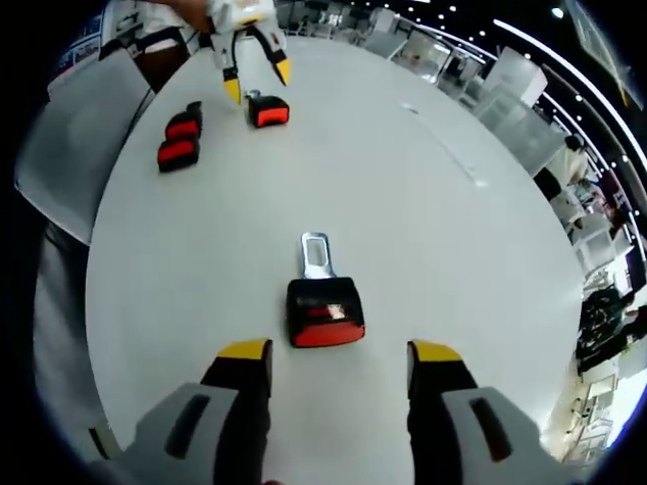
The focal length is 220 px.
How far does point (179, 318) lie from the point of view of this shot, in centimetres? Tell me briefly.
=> Looking through the camera, point (179, 318) is about 13.3 centimetres away.
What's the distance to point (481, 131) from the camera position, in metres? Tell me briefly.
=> Along the camera's viewing axis, point (481, 131) is 0.581 metres out.
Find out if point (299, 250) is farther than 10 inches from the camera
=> No.
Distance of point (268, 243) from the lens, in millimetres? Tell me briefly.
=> The depth of point (268, 243) is 180 millimetres.
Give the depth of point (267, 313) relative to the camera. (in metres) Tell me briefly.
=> The distance between the lens and point (267, 313) is 0.151 metres.
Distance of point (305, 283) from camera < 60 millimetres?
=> No.
